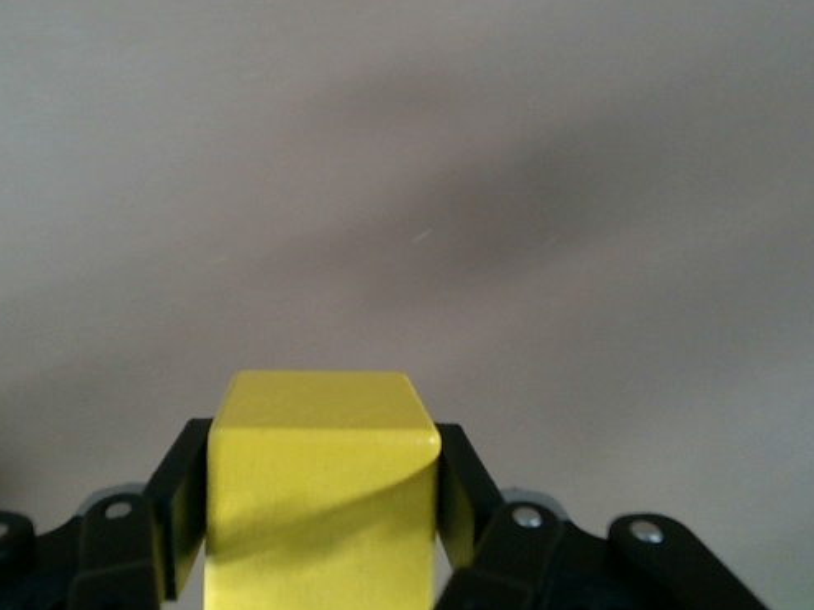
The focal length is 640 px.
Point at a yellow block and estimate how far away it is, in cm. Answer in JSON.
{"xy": [323, 459], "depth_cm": 14.6}
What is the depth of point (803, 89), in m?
0.427
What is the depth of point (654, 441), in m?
0.483
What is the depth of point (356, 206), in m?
0.402
